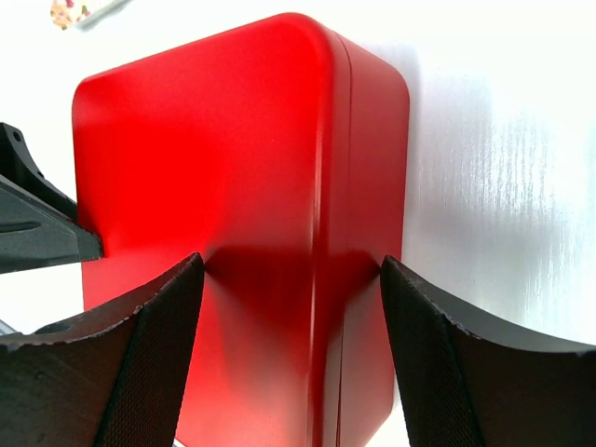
**Compare the depth of the point at <51, 26> and the point at <478, 30>. Which is farther? Reply in plain English.**
It's the point at <51, 26>.

**What distance separates the point at <316, 378> from the camera, in mm? Reply in plain English.**
About 121 millimeters from the camera.

**farther from camera: the point at <77, 142> than the point at <167, 96>? Reply YES or NO.**
YES

